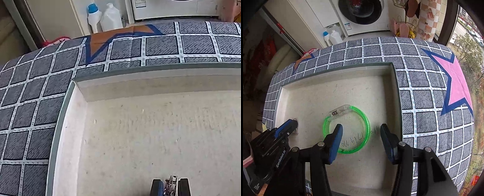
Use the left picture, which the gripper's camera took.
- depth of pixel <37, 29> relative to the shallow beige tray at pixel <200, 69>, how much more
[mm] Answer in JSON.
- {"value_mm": 751}
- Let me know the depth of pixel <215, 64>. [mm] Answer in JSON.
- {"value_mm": 148}
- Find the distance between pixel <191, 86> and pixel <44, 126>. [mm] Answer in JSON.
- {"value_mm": 156}
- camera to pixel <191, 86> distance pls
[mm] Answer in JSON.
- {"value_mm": 165}
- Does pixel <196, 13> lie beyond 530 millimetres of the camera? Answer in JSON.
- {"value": true}
